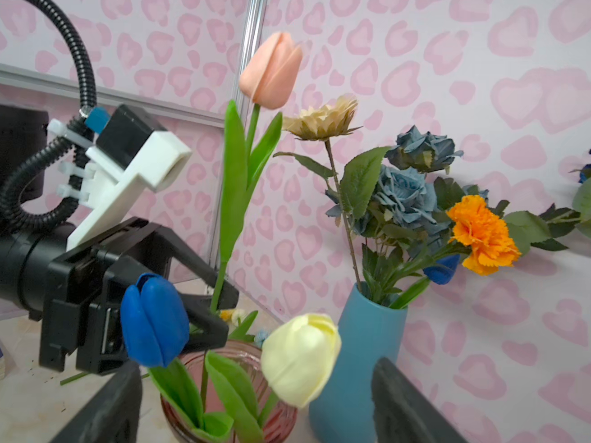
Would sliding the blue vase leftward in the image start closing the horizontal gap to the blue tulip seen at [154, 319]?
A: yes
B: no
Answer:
A
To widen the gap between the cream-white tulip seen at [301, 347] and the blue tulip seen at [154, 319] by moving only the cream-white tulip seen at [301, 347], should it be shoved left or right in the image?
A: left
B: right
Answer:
B
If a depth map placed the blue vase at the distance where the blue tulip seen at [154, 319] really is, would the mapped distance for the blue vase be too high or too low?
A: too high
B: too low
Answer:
B
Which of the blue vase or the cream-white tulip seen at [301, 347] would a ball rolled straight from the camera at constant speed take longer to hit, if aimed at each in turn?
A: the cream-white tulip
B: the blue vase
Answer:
B
